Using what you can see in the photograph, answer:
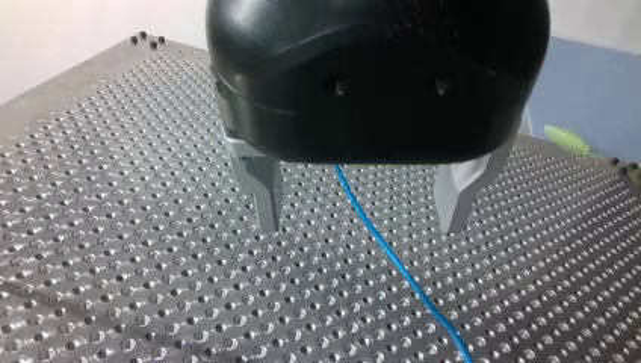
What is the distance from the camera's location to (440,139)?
0.089m

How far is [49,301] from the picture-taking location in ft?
0.988

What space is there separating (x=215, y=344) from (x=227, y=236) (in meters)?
0.106

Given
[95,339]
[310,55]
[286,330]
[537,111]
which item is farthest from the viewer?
[537,111]

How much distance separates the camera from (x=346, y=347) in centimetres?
32.2

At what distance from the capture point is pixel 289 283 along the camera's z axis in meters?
0.359

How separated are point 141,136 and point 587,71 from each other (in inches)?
29.79

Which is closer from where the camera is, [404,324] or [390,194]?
[404,324]

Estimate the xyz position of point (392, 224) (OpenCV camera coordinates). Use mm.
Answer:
(67, 33, 453)

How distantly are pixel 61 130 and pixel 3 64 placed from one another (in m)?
0.403

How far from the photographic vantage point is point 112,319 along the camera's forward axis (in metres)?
0.300

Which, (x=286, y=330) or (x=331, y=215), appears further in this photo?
(x=331, y=215)

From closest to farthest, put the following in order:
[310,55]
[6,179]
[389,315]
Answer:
[310,55] → [389,315] → [6,179]

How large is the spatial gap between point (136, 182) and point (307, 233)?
163 mm

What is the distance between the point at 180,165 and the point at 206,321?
0.647ft

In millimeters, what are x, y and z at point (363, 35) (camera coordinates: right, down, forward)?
(6, -25, 73)

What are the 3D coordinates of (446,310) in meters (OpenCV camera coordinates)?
(0.098, 0.096, 0.371)

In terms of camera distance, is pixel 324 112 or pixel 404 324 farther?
pixel 404 324

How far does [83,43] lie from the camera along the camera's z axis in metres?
0.735

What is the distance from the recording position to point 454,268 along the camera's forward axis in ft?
1.371

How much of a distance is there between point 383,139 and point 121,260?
0.306 meters

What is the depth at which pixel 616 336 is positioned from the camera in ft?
1.281

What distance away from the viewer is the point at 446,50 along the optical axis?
7.5 centimetres
